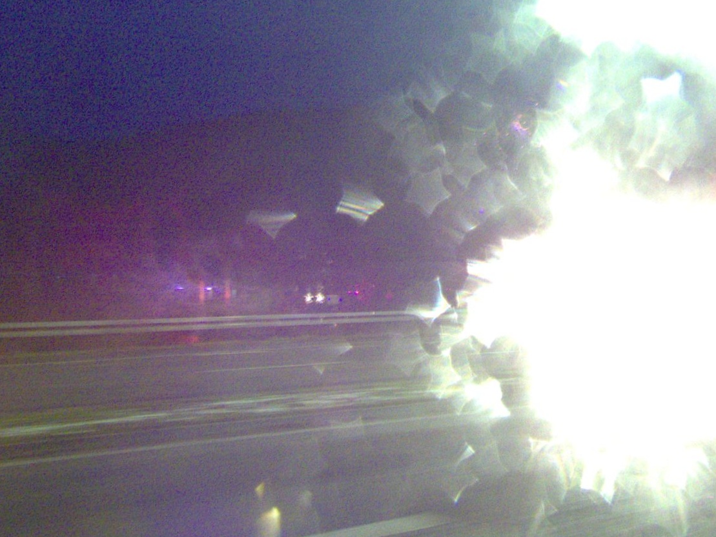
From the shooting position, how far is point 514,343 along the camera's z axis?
1473 centimetres

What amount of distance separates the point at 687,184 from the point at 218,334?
13.4 metres

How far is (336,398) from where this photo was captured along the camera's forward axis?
7.59 m

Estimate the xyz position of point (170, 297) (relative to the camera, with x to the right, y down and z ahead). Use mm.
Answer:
(-6267, 965, 22256)

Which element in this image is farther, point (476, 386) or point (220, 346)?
point (220, 346)

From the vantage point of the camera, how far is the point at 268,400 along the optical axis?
24.8 feet

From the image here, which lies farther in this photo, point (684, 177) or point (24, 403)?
point (684, 177)

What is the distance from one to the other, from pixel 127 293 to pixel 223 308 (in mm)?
2807

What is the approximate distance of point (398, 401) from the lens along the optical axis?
7.74 meters

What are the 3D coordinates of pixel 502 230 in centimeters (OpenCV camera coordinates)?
(580, -145, 2502)

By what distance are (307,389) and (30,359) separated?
322 inches

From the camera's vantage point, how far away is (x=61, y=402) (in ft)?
24.9

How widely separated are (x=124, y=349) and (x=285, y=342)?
3.95 metres

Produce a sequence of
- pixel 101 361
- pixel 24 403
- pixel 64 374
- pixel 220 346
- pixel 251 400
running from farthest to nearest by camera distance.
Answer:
pixel 220 346 > pixel 101 361 > pixel 64 374 > pixel 24 403 > pixel 251 400

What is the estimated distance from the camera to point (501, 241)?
25210 millimetres

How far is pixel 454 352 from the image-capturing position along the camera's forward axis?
13.4 m

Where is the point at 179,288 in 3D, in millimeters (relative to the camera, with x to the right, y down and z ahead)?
(-5881, 680, 21959)

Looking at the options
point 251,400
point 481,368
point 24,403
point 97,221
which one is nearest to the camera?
point 251,400

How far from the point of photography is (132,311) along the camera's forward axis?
62.9 feet

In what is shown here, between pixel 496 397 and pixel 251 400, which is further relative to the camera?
pixel 496 397

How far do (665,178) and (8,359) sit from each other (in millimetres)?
13378

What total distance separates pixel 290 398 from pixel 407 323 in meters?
14.5

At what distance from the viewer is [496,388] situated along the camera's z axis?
8.32 m
